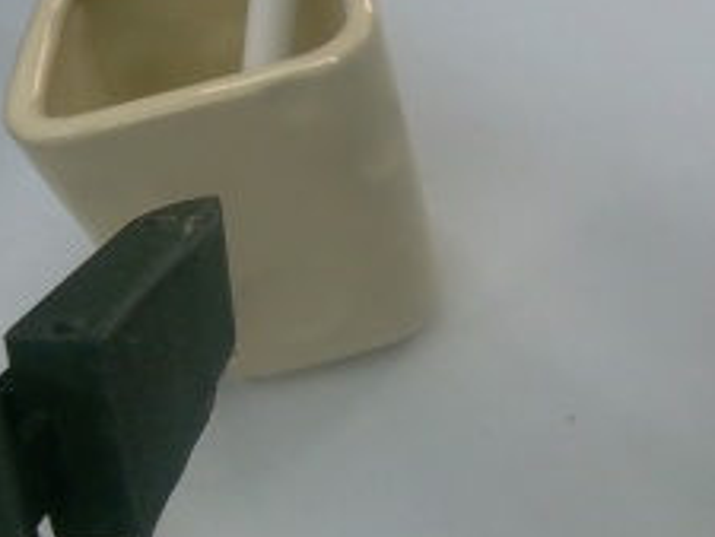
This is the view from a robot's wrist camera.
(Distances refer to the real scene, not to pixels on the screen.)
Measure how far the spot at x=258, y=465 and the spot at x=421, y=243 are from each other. around 3.2 inches
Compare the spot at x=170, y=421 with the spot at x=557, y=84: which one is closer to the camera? the spot at x=170, y=421
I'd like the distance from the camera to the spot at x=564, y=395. around 7.8 inches
